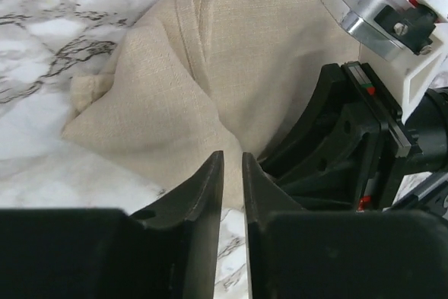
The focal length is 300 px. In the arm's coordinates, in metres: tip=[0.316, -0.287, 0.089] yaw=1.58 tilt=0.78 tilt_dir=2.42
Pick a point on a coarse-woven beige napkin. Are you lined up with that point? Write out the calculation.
Coarse-woven beige napkin: at (215, 71)
Where the gripper would land if lowered vertically: (198, 134)
Offset right in the image: about 0.026 m
Offset up in the image: about 0.032 m
Image right, in the arm's axes = (cos(yaw), sin(yaw)) = (cos(1.58), sin(1.58)) = (-0.009, 1.000)
Image up, in the arm's axes = (-sin(yaw), cos(yaw)) = (-1.000, -0.009)
Move = offset right * image right + offset up * image up = 0.026 * (-0.009, 1.000) + 0.032 * (-1.000, -0.009) = (-0.032, 0.026) m
New position = tip + move = (0.316, -0.287) + (-0.032, 0.026) = (0.284, -0.261) m
Distance to move = sqrt((-0.032)^2 + 0.026^2) = 0.041 m
Lined up (within 0.02 m)? 0.041 >= 0.02, so no
